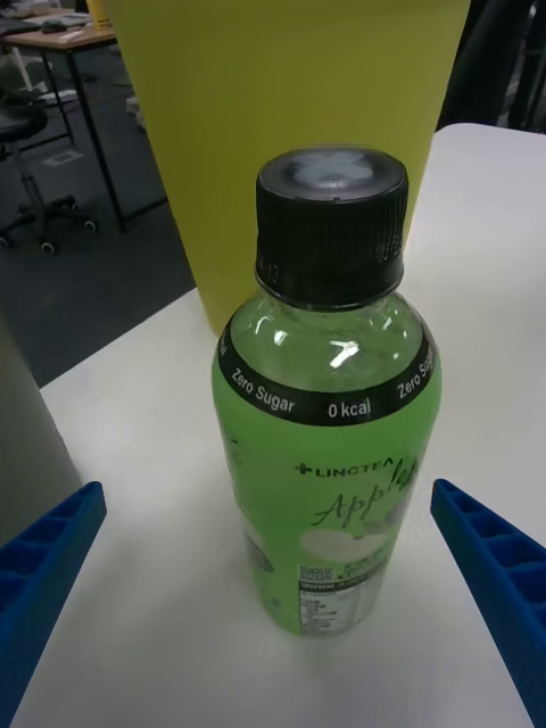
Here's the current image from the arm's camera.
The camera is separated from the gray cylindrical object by 0.20 m.
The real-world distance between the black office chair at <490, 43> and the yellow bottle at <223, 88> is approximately 1.09 m.
